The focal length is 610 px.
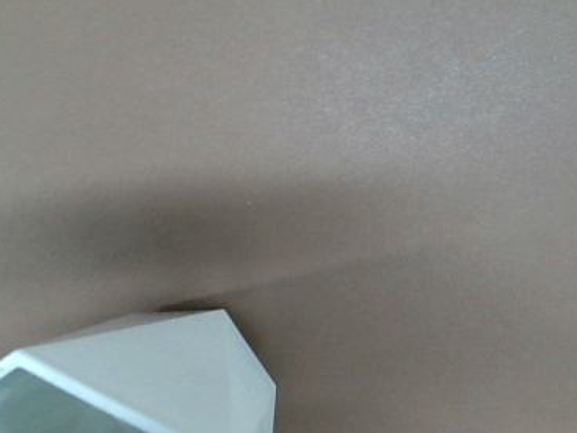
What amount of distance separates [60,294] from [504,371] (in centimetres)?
16.4

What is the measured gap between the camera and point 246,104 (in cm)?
21.1

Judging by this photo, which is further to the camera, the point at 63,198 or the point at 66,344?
the point at 63,198

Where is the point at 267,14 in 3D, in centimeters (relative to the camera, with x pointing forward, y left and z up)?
(20.7, 0.7, 6.7)

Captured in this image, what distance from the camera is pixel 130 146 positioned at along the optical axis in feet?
0.70

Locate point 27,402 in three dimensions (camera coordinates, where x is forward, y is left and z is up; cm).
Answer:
(16.6, 7.2, -5.2)

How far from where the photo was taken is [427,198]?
0.21 metres

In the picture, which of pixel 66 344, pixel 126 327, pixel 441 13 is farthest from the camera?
pixel 441 13

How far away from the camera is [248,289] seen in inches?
8.55

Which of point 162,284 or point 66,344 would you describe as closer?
point 66,344

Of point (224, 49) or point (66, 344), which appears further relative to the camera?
point (224, 49)

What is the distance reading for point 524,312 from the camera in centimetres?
21.3

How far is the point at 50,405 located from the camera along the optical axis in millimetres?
173

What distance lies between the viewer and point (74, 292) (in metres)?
0.22

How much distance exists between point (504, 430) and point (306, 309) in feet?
0.28

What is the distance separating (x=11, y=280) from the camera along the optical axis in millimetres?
221

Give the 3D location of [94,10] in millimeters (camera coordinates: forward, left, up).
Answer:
(210, 65, 69)

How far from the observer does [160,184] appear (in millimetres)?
215

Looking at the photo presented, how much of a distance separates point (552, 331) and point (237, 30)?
0.501ft

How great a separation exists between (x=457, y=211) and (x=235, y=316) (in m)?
0.09

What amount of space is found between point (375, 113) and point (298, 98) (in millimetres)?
27

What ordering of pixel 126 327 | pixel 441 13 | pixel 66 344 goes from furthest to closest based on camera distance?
pixel 441 13
pixel 126 327
pixel 66 344

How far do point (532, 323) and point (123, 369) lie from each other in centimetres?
14.5
